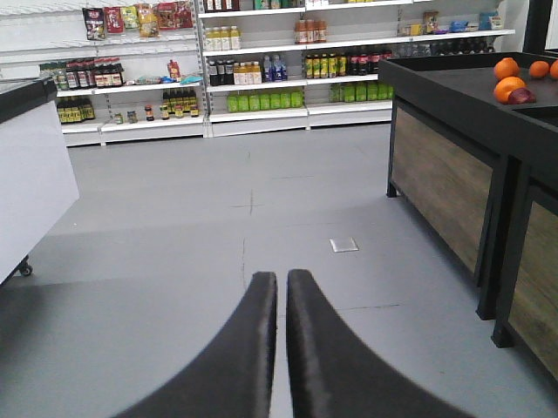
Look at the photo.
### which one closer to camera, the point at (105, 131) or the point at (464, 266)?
point at (464, 266)

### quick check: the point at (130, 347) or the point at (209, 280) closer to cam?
point at (130, 347)

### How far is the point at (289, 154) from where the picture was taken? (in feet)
10.8

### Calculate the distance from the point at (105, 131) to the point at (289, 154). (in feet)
5.6

